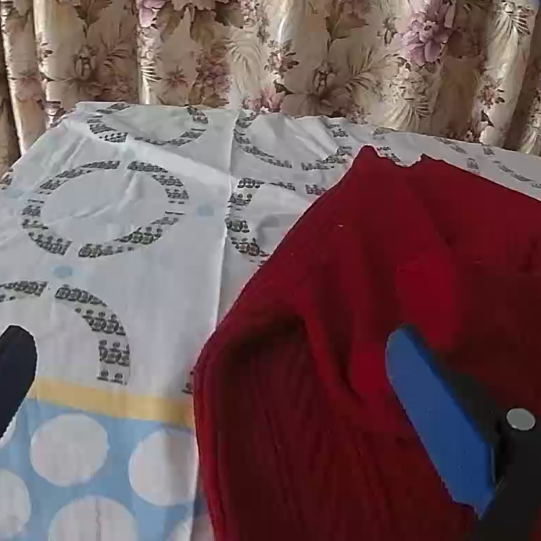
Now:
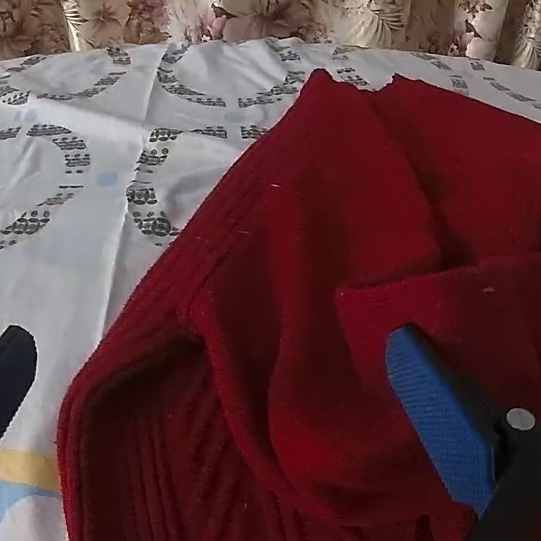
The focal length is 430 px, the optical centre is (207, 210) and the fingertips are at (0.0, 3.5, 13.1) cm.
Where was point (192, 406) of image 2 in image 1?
[290, 367]
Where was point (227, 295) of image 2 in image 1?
[316, 292]
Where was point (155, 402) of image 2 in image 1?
[264, 362]
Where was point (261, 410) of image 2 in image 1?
[344, 371]
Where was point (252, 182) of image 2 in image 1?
[324, 221]
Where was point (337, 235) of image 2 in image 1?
[384, 261]
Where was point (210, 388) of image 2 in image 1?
[304, 355]
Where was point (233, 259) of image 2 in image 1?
[317, 270]
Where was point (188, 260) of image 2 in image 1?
[284, 269]
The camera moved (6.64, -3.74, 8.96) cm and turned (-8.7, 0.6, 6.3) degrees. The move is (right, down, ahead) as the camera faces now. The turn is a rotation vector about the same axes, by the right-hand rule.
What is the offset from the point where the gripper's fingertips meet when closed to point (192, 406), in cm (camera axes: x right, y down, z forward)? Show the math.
Match in image 1: (290, 367)
Lens distortion: large, but it mostly cancels out here
With the camera's turn undone = (290, 367) rotated by (8.7, -0.6, -6.3) degrees = (295, 287)
Parallax in y = 287 - 406 = -119 px
Pixels from centre = 287 - 210 = 77 px
Depth = (focal length · move down - pixels from centre · move ahead) / parallax = (430 · (-3.74) - 77 · 8.96) / (-119) = (-1608.2 - 689.92) / (-119) = -2298.12 / (-119) = 19.3 cm
Right of the camera ≈ -0.7 cm
Down from the camera ≈ 9.5 cm
Offset = (right, down, depth) - fingertips = (-0.7, 9.5, 19.3) - (0.0, 3.5, 13.1) = (-0.7, 6.0, 6.2) cm
Between the fingers? no
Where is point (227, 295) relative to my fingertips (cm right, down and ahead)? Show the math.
Match in image 1: (316, 292)
Lens distortion: small
With the camera's turn undone = (316, 292) rotated by (8.7, -0.6, -6.3) degrees = (314, 214)
Parallax in x = 314 - 227 = 87 px
Pixels from centre = 314 - 207 = 107 px
Depth = (focal length · move right - pixels from centre · move ahead) / parallax = (430 · 6.64 - 107 · 8.96) / 87 = (2855.2 - 958.72) / 87 = 1896.48 / 87 = 21.8 cm
Right of the camera = (x - centre x) · depth / focal length = (227 - 207) · 21.8 / 430 = 1.0 cm
Down from the camera = (y - centre y) · depth / focal length = (295 - 210) · 21.8 / 430 = 4.3 cm
Offset = (right, down, depth) - fingertips = (1.0, 4.3, 21.8) - (0.0, 3.5, 13.1) = (1.0, 0.8, 8.7) cm
Between the fingers? no
